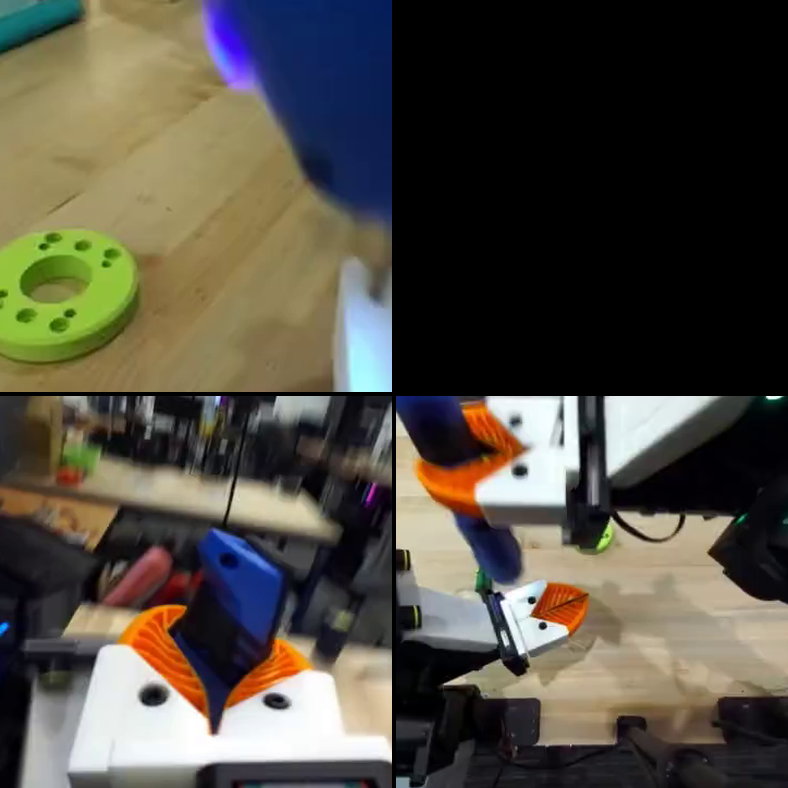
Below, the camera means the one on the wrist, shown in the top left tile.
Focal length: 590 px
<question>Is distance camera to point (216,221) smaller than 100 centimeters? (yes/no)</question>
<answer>Yes</answer>
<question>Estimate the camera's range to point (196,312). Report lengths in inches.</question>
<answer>14.4 inches</answer>
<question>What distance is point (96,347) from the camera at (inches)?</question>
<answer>13.6 inches</answer>
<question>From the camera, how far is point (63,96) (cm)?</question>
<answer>56.7 centimeters</answer>
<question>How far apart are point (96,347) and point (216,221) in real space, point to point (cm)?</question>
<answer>12.8 centimeters</answer>
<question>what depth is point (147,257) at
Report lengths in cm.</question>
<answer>40.3 centimeters</answer>
